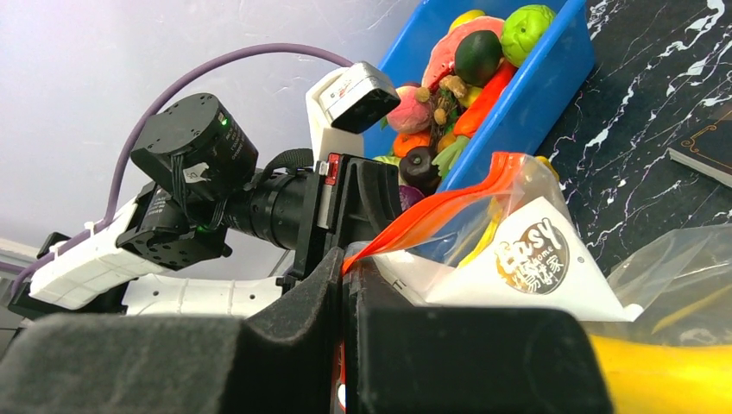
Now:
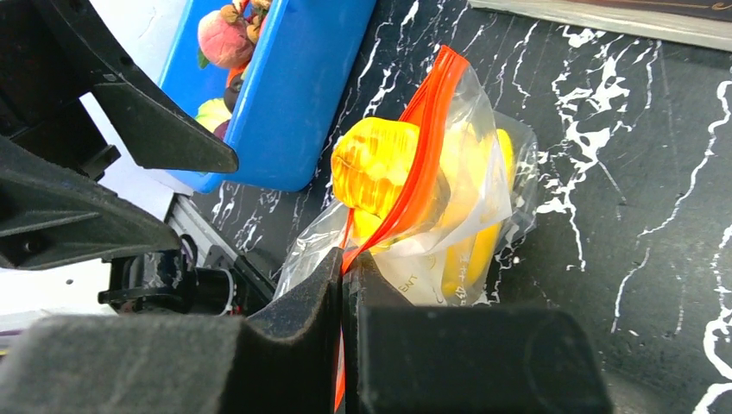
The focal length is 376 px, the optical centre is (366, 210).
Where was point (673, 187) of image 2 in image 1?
out of view
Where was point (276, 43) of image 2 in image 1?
[480, 150]
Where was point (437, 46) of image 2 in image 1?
[623, 180]
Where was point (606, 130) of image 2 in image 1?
out of view
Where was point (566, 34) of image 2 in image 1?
out of view
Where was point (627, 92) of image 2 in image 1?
out of view
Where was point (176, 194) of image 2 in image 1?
hidden
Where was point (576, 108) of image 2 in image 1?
out of view
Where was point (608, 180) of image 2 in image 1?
out of view
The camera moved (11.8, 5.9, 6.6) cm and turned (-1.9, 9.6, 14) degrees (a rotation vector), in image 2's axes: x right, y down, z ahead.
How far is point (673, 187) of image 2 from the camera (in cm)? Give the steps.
Same point in image 1: out of view, so can't triangulate
Estimated depth: about 21.5 cm
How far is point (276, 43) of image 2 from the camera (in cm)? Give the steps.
Same point in image 1: (480, 150)
Lens distortion: small
Corrected for the turn = (480, 150) rotated by (1.9, -9.6, -14) degrees = (396, 122)
Disparity in x = 396 - 276 = 120 px
Pixels from centre = 396 - 366 = 30 px
Depth = (focal length * move right - pixels from centre * move ahead) / disparity = (376 * 11.8 - 30 * 6.6) / 120 = (4436.8 - 198) / 120 = 4238.8 / 120 = 35.3 cm
